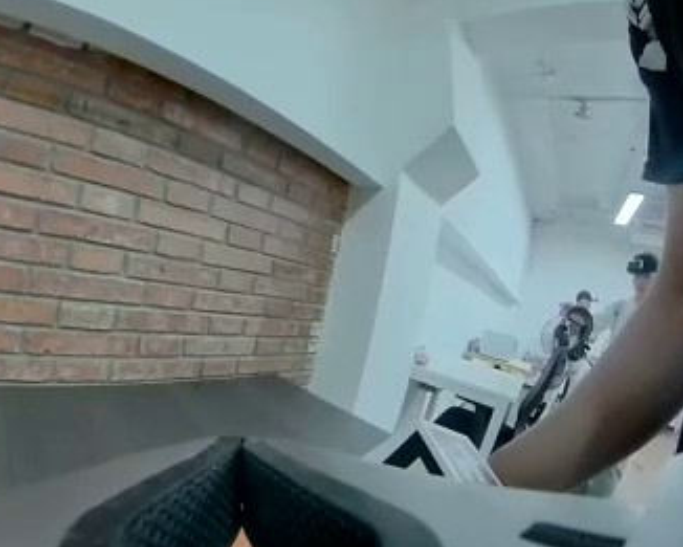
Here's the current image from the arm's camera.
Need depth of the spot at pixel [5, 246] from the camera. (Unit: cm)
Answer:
Close to 34.8 cm.
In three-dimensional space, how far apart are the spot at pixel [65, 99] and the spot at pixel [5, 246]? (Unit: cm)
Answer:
About 30.7 cm, straight-line.
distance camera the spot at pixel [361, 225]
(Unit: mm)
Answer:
About 1145 mm from the camera.
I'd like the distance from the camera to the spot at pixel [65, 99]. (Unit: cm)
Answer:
Its depth is about 40.4 cm.
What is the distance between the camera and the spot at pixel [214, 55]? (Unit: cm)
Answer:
About 52.7 cm from the camera.
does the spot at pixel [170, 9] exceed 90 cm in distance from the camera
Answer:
No.
